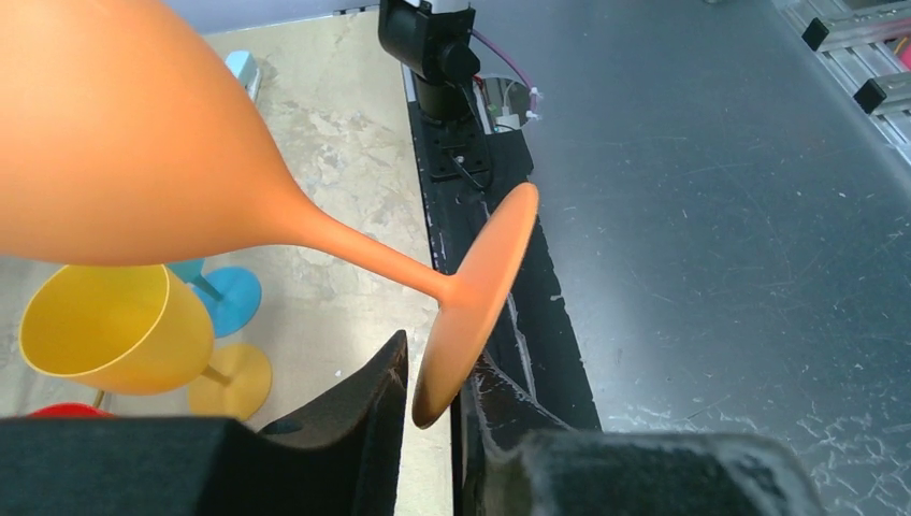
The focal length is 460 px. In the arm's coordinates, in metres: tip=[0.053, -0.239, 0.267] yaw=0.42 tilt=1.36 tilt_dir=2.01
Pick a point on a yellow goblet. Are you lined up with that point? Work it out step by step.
Yellow goblet: pixel (115, 333)
Going straight down, the gripper lands at: (438, 340)
Offset right in the image ≈ -0.239 m
Offset up in the image ≈ 0.062 m
Image right, in the arm's axes = (cos(yaw), sin(yaw)) = (cos(0.42), sin(0.42)) = (0.913, 0.408)
Image up, in the arm's axes = (-sin(yaw), cos(yaw)) = (-0.408, 0.913)
Move = offset right · image right + offset up · image up = -0.239 · (0.913, 0.408) + 0.062 · (-0.408, 0.913) = (-0.244, -0.041) m
Goal = tip + move = (0.053, -0.239) + (-0.244, -0.041) = (-0.191, -0.280) m
Length of the move = √((-0.244)² + (-0.041)²) = 0.247 m
Lined up (within 0.02 m)? 0.247 ≥ 0.02, so no
